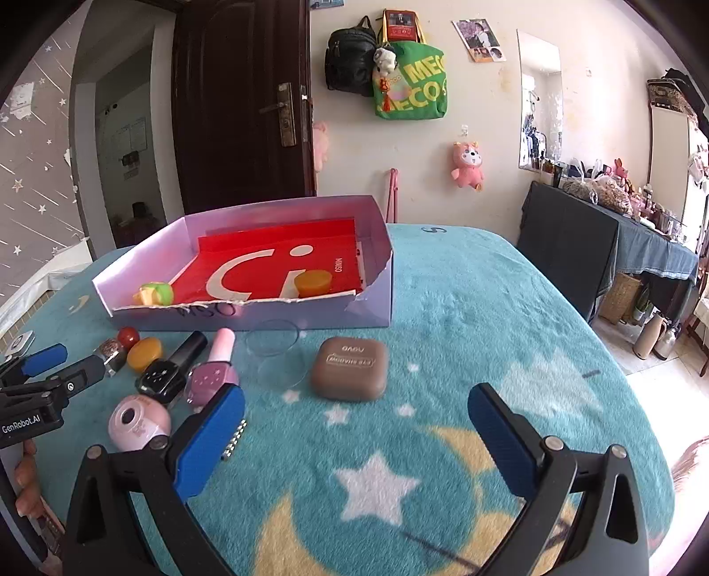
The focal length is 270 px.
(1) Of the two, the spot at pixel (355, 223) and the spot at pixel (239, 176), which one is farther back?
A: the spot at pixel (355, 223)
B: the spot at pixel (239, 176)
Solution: B
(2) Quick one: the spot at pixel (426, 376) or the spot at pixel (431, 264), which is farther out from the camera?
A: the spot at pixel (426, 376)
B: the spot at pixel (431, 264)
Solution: B
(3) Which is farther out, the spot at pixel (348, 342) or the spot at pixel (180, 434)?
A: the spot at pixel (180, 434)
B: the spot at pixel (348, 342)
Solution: B
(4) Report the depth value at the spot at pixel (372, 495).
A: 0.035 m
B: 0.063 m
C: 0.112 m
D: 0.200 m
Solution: C
